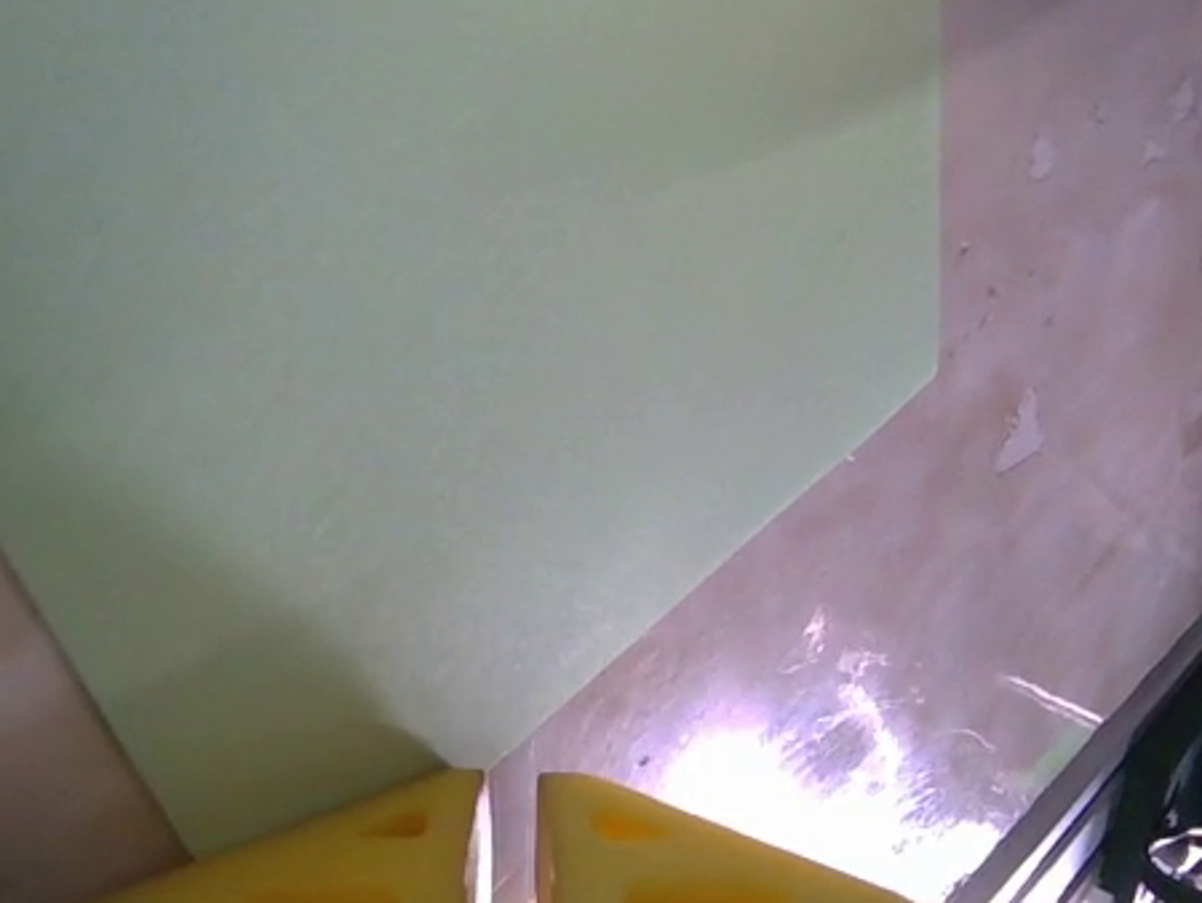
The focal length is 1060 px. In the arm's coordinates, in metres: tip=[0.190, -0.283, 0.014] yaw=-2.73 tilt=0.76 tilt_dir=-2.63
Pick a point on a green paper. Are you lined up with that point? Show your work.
Green paper: pixel (372, 215)
Spot straight below the gripper: (487, 805)
Offset right in the picture ≈ -0.010 m
Offset up in the picture ≈ 0.055 m
Picture right, in the arm's axes = (cos(yaw), sin(yaw)) = (cos(-2.73), sin(-2.73)) = (-0.916, -0.400)
Picture up, in the arm's axes = (-sin(yaw), cos(yaw)) = (0.400, -0.916)
Move = offset right × picture right + offset up × picture up = -0.010 × (-0.916, -0.400) + 0.055 × (0.400, -0.916) = (0.031, -0.046) m
Goal = tip + move = (0.190, -0.283) + (0.031, -0.046) = (0.221, -0.329) m
Distance to move = √(0.031² + (-0.046)²) = 0.055 m
Lined up (within 0.02 m)? 0.055 ≥ 0.02, so no
